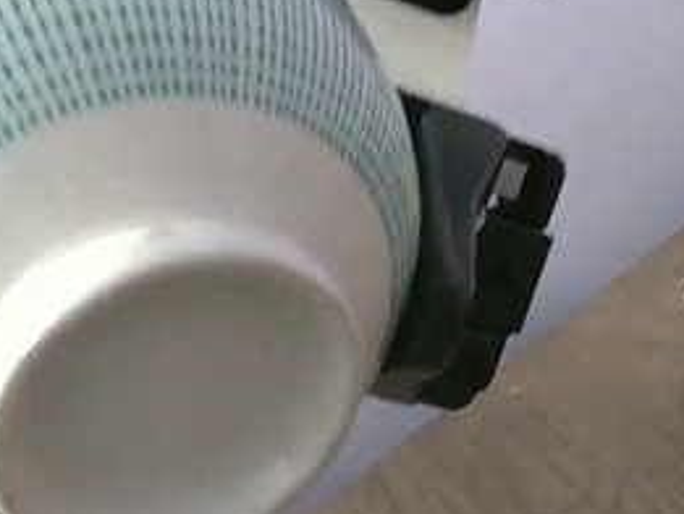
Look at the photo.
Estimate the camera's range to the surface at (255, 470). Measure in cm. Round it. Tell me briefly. Estimated at 14 cm.
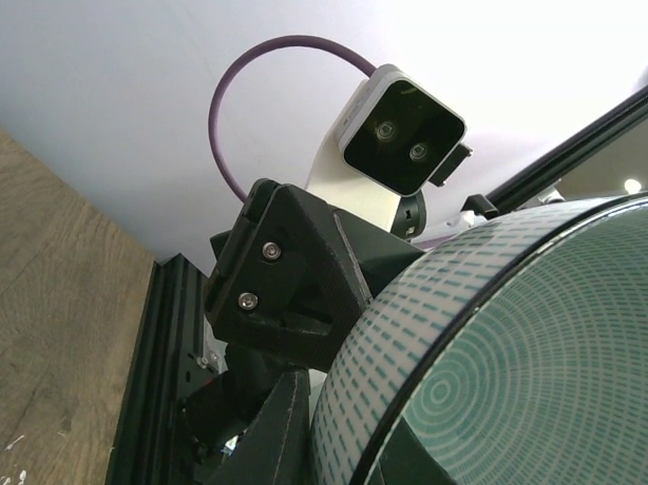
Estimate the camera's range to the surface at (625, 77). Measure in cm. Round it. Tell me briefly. Estimated at 74 cm.
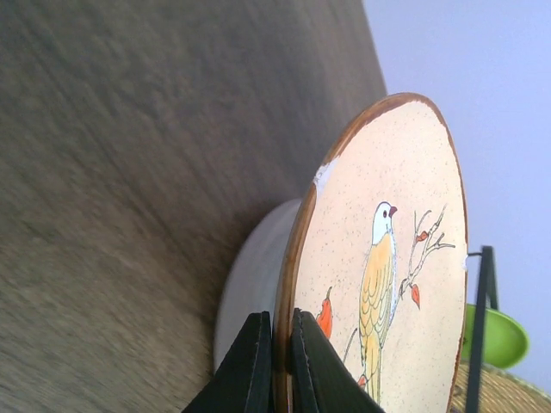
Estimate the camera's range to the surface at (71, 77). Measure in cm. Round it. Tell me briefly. Estimated at 14 cm.
